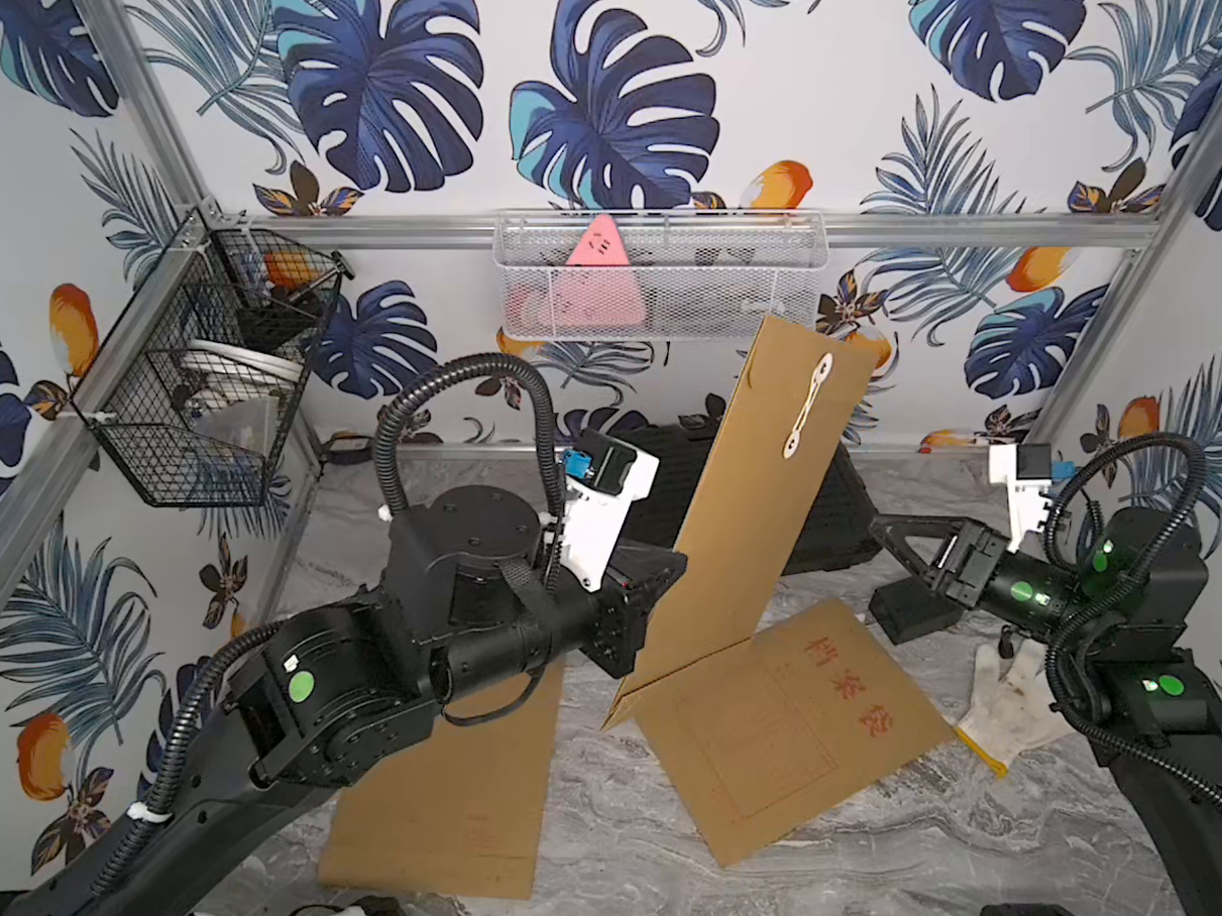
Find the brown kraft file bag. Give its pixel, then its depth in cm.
(469, 824), 86.1 cm
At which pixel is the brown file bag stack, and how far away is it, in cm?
(755, 738), 93.0 cm
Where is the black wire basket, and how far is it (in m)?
(248, 313), 0.993 m
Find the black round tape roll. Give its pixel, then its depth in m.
(343, 448), 1.231 m
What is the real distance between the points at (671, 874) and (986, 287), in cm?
87.4
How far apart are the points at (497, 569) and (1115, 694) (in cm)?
43.2
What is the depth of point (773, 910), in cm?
81.0
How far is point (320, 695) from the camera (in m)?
0.368
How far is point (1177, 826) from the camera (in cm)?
47.3
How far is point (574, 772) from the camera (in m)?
0.910
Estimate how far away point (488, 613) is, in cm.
38.9
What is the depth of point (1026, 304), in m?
1.062
